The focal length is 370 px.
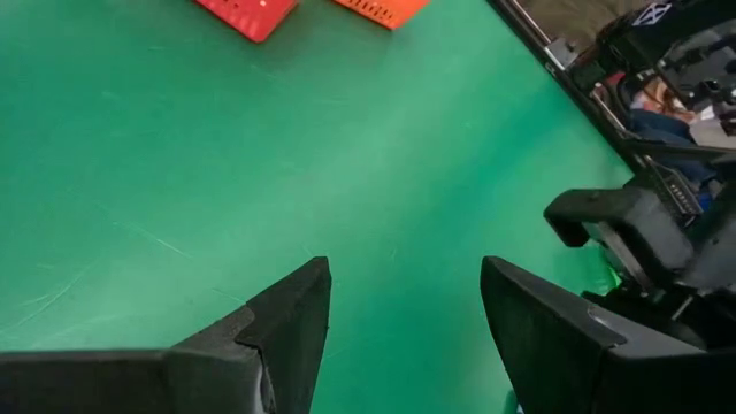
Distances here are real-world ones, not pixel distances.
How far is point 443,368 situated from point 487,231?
0.417ft

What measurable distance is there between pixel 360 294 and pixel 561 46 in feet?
2.109

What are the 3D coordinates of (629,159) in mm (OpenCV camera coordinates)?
(441, -87, 630)

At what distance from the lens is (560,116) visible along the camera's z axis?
57.4 centimetres

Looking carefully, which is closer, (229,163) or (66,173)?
(66,173)

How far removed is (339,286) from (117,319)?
0.316 ft

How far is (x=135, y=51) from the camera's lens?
0.191 m

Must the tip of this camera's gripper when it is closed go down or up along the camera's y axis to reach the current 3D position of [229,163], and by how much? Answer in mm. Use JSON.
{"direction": "up", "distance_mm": 43}

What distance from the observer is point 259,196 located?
0.630 feet

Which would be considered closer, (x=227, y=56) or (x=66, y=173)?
(x=66, y=173)

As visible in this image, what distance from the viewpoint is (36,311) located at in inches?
4.75

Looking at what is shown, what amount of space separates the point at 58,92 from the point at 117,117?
0.076 feet

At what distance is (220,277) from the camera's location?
0.160 meters

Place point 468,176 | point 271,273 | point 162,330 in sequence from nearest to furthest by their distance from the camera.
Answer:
point 162,330 < point 271,273 < point 468,176

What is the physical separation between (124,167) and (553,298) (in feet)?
0.559

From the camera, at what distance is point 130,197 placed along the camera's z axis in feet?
0.508

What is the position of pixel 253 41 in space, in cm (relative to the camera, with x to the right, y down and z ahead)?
(-7.8, -11.2, 24.7)

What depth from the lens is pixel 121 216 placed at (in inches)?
5.87

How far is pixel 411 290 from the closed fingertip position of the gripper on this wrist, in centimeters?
11.5

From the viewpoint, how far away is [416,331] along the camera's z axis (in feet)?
0.682

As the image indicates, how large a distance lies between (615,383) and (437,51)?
41.4cm

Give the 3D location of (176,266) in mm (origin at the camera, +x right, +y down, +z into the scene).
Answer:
(-80, 23, 152)

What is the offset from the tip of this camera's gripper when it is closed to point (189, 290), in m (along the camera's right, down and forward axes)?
(-0.084, 0.014, 0.041)

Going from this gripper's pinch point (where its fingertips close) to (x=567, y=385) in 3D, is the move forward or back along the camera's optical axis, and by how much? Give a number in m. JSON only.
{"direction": "back", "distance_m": 0.043}

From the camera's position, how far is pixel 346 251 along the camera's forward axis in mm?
207

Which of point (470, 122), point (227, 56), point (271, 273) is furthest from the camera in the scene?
point (470, 122)

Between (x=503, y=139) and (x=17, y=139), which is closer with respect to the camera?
(x=17, y=139)
